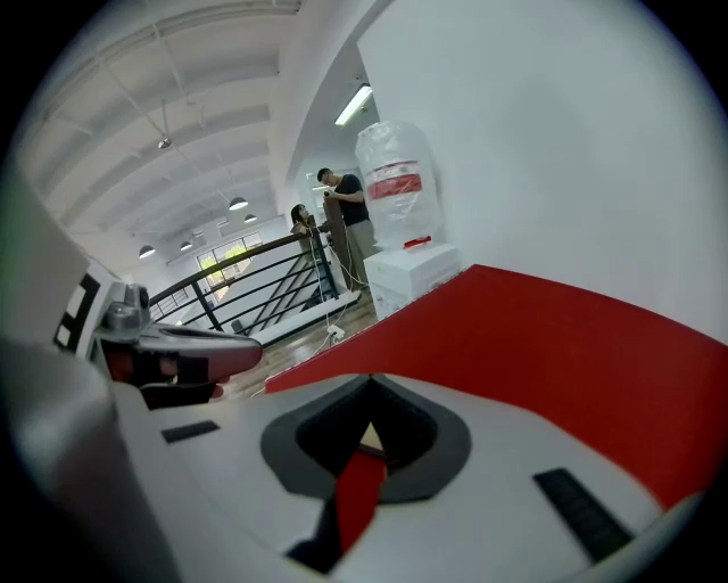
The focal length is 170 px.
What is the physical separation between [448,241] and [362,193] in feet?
5.254

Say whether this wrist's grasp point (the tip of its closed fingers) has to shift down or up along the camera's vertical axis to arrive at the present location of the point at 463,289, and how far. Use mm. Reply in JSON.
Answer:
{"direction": "up", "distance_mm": 54}

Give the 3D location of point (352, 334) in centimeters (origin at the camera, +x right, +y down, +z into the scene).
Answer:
(-16.2, 45.1, 171.6)

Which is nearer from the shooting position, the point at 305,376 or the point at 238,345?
the point at 238,345

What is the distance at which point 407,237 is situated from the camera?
1.902ft

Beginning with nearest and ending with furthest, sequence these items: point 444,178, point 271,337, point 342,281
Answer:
point 444,178 → point 271,337 → point 342,281

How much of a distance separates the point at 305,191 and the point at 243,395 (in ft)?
13.251

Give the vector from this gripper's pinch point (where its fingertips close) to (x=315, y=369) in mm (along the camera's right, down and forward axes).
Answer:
(-108, 121, 242)

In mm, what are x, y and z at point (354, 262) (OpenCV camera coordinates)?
(-184, -374, 2299)

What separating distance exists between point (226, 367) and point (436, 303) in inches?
18.57

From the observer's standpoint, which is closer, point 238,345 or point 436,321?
point 238,345

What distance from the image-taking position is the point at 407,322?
0.424 metres

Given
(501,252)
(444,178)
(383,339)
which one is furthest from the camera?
(444,178)

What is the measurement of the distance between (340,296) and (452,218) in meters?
1.887

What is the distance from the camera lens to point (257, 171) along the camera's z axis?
11.922ft

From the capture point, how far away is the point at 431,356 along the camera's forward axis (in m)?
0.310

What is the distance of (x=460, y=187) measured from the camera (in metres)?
0.550

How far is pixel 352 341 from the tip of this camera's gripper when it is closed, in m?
0.312

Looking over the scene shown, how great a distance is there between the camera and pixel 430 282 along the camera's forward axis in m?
0.589

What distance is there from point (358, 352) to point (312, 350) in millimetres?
1444

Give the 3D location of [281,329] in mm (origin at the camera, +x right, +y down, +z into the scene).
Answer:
(-1087, 498, 2000)

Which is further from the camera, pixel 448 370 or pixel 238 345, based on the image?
pixel 448 370

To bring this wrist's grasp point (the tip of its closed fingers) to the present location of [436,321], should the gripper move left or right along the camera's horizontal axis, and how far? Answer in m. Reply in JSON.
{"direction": "right", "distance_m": 0.173}

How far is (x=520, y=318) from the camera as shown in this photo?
319 mm

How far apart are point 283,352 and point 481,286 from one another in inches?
74.01

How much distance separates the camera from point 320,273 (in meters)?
2.108

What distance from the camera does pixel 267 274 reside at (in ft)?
6.149
